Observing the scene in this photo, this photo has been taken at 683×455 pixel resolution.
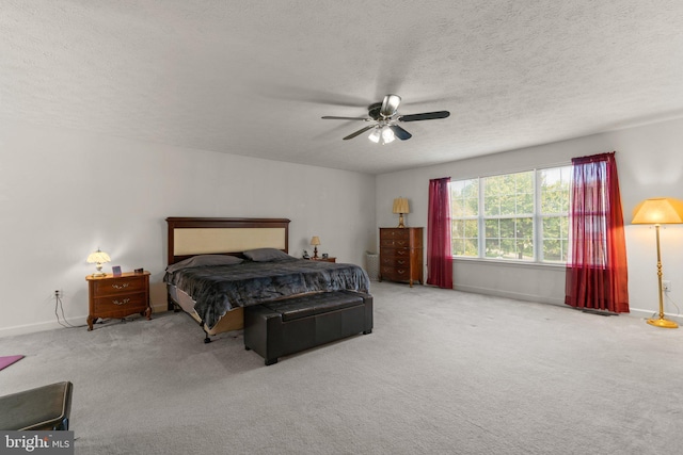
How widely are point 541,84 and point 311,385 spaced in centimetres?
337

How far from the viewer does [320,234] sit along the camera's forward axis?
674 cm

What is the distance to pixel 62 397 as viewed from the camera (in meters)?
1.45

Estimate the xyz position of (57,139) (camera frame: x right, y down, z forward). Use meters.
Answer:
(-3.68, -1.15, 4.01)

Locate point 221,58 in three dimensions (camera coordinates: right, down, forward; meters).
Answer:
(-0.94, -1.33, 2.43)

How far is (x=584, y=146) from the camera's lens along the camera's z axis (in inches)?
181

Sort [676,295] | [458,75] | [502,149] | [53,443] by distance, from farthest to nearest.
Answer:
1. [502,149]
2. [676,295]
3. [458,75]
4. [53,443]

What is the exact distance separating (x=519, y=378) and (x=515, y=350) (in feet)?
2.18

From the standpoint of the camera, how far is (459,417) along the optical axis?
203cm

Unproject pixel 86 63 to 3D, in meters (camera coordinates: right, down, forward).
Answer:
(-2.04, -1.32, 2.48)

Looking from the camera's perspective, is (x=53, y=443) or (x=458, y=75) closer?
(x=53, y=443)

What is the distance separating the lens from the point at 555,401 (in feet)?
7.22

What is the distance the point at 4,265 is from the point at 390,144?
5.25 meters

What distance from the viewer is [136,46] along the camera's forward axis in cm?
225

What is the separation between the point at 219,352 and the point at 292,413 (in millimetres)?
1399

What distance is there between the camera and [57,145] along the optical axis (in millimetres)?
4012

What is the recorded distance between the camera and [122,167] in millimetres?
4473

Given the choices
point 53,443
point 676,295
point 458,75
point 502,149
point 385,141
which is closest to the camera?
point 53,443

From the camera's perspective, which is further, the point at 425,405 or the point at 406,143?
the point at 406,143

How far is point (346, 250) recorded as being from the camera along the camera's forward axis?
7.19 m

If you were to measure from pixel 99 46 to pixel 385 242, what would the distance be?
18.9ft

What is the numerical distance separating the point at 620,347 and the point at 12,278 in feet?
22.5
